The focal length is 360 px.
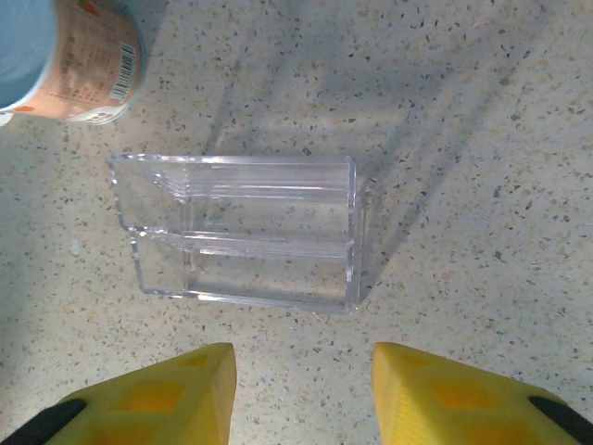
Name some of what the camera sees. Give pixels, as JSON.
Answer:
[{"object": "clear plastic organiser", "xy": [241, 232]}]

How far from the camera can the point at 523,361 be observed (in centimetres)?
18.8

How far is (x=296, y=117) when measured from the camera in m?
0.194

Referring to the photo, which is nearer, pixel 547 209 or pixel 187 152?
pixel 547 209

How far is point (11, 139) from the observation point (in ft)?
0.770

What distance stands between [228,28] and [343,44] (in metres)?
0.063

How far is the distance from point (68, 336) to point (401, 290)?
0.226 metres

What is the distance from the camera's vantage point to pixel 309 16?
0.185 meters

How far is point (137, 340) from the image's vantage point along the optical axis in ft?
0.779

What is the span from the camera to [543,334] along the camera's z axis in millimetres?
184

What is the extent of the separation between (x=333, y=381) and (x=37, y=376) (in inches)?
8.51

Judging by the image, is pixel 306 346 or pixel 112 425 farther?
pixel 306 346

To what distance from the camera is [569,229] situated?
174 mm

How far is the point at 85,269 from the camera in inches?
9.36

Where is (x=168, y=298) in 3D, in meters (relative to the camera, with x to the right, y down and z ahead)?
(-0.082, 0.045, 0.227)

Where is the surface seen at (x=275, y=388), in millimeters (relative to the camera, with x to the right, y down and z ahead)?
(-14, 99, 221)

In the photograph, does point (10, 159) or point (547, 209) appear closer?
point (547, 209)

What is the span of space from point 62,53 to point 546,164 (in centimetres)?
22.7
